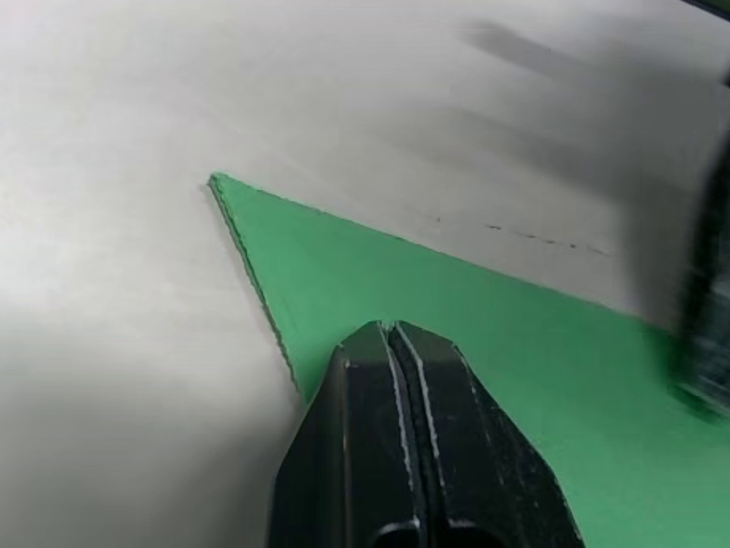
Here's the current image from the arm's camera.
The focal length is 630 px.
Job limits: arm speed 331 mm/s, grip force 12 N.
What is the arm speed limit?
The arm speed limit is 331 mm/s.

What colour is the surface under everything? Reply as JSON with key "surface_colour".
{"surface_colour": "whitish grey"}

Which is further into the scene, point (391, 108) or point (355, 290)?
point (391, 108)

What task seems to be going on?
The gripper seems to be handling or reaching for a flat green sheet.

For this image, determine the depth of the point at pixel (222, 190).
It's roughly 11.9cm from the lens.

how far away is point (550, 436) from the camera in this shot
Maybe 9.2cm.

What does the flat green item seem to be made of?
Paper, card or thin foam

